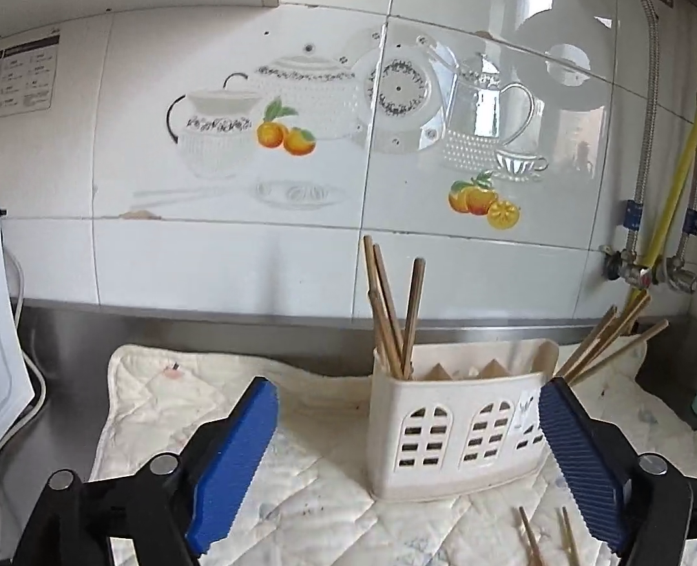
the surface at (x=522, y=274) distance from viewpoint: 0.498 m.
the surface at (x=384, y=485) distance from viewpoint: 0.337 m.
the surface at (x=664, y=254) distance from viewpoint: 0.488 m.
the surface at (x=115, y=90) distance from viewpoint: 0.363 m.
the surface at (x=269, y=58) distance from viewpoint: 0.378 m.
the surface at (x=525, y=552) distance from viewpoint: 0.270 m.
